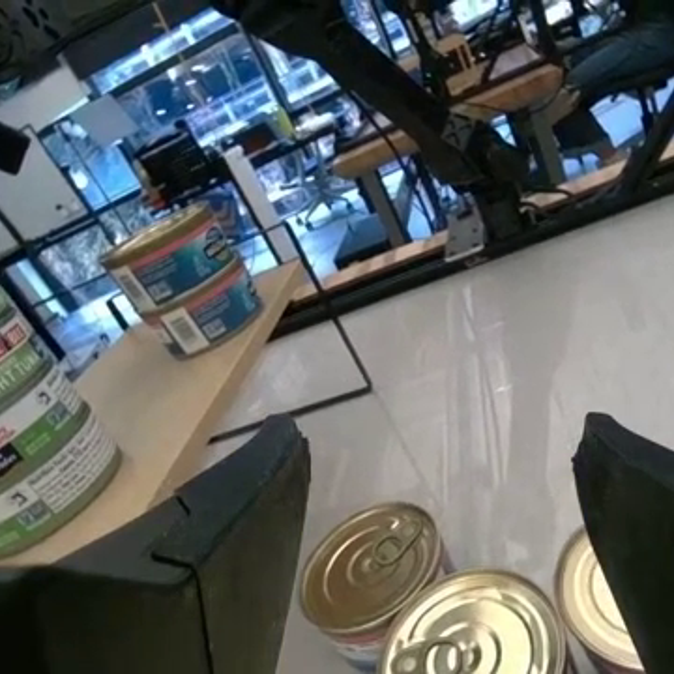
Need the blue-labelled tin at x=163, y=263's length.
~3.0 inches

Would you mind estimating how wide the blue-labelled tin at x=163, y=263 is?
~1.9 inches

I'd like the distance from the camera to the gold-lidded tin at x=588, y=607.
~10.1 inches

